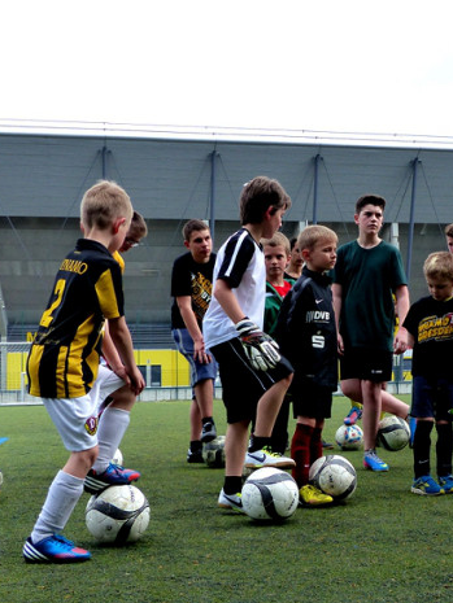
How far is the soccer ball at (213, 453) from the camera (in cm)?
656.2
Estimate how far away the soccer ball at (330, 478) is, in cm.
461.7
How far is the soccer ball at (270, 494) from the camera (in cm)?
401.2
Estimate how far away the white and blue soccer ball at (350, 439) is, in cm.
800.0
